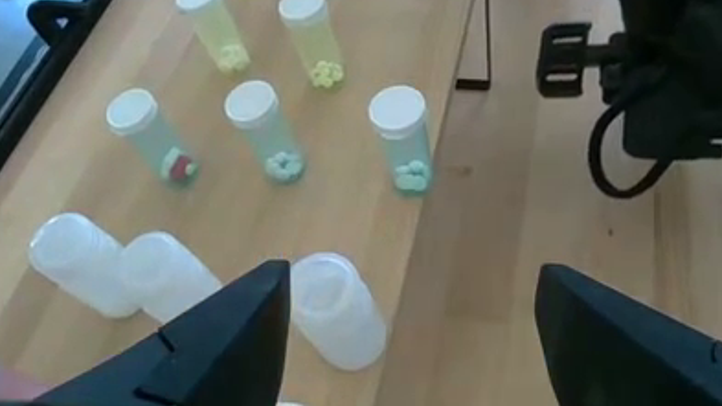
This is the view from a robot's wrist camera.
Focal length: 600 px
Where along the depth axis is point (384,206), counting from the camera? Give it in inches. Tell me briefly.
Answer:
It's about 12.6 in away.
Looking at this photo, what's the depth of point (689,50)? Give it in inches. Tell me briefly.
Answer:
The depth is 11.1 in.
depth from camera for point (715,362)
Give it in inches. Tell me briefly.
Answer:
2.6 in from the camera.
Point (72,63) is further than point (465,180) by how much? Give it in inches. Tell me briefly.
Answer:
7.4 in more distance.
Next, the distance between point (689,50) and point (465,180). Give it in inches. Tell me briefly.
Answer:
That's roughly 8.9 in.
Work out whether point (469,259) or point (618,368) is the more distant one. Tell me briefly.
Answer:
Point (469,259) sits farther back.
